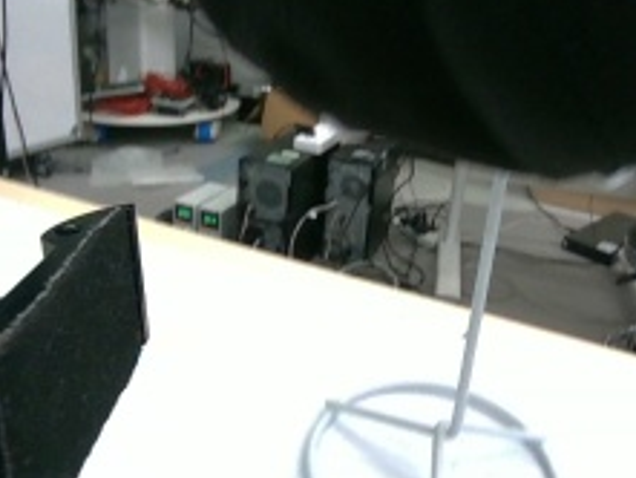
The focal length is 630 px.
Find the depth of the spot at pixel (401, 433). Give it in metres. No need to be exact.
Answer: Around 0.36 metres.
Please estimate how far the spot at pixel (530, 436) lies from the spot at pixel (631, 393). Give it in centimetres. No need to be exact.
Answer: Best guess: 11 centimetres.
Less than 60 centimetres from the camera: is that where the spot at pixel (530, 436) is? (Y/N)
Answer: Y.
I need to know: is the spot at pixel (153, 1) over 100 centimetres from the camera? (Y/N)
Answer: Y.
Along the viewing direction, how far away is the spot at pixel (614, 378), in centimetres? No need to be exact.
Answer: I'd say 42 centimetres.
